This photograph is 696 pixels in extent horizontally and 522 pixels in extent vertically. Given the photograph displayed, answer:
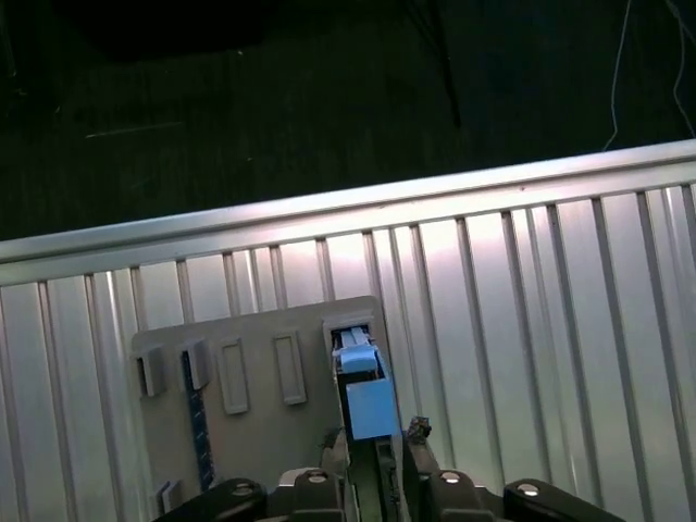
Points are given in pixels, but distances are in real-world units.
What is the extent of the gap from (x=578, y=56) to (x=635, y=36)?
0.187 metres

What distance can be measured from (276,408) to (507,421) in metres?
0.193

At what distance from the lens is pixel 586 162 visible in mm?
366

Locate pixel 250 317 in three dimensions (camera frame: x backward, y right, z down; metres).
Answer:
(-0.352, -0.078, 0.041)

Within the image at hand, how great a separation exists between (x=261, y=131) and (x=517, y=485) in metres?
1.174

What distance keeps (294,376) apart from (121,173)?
105.3 centimetres

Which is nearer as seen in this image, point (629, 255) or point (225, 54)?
point (629, 255)

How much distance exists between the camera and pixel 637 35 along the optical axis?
1230mm

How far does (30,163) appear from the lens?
3.805ft

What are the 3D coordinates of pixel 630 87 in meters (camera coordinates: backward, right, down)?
(-1.217, 0.810, -0.513)

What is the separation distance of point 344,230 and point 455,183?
10.2cm

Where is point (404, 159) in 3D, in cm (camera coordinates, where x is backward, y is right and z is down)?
(-117.1, 15.6, -29.2)

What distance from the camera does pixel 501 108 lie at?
3.904ft

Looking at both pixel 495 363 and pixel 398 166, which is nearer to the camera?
pixel 495 363

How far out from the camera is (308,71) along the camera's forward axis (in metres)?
1.178

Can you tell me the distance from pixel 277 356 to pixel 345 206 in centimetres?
13.5

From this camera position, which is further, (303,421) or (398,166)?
(398,166)

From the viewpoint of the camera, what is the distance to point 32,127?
1.159m

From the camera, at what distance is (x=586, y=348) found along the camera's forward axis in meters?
0.363

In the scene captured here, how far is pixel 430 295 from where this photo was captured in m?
0.363

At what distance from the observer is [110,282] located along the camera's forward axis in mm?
359
